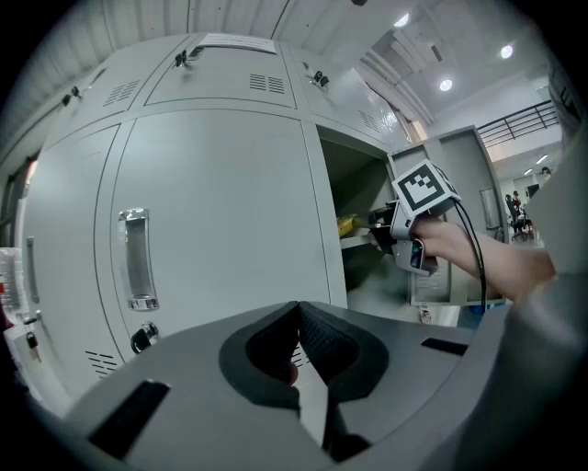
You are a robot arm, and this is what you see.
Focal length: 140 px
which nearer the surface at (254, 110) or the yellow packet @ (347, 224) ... the surface at (254, 110)
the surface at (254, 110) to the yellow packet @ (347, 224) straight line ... 11 in
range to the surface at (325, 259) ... 7 in
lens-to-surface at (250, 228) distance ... 6 in
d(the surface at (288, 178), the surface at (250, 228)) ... 3 in
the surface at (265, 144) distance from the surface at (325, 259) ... 7 in
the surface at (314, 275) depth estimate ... 7 in
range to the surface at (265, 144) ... 7 in
